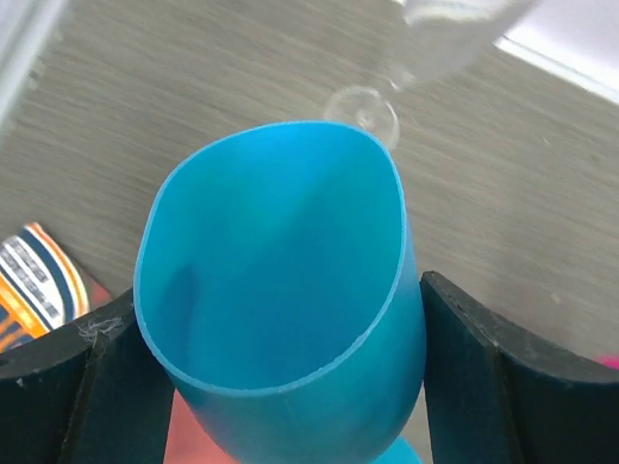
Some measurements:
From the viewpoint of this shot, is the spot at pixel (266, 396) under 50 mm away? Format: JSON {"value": false}
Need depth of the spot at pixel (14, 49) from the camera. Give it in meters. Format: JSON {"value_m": 0.371}
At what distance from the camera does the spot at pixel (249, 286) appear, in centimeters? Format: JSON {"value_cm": 16.3}
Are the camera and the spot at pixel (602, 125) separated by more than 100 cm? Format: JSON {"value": false}
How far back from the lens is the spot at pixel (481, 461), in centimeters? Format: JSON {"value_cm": 8.2}
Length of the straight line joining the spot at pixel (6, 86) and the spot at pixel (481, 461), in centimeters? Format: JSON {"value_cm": 41.2}
